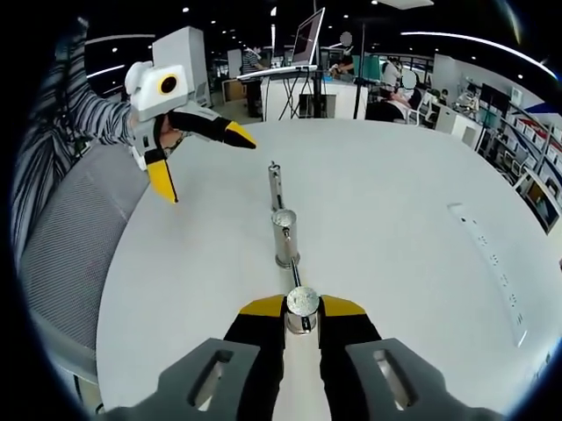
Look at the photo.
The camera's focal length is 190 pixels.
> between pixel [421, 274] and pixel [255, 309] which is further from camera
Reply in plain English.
Seen from the camera, of pixel [421, 274] and pixel [255, 309] the further one is pixel [421, 274].
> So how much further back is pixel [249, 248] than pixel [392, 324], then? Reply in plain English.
Along the optical axis, pixel [249, 248] is offset behind pixel [392, 324] by 71 mm.
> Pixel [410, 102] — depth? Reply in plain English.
Seen from the camera, pixel [410, 102] lies at a depth of 1686 mm.
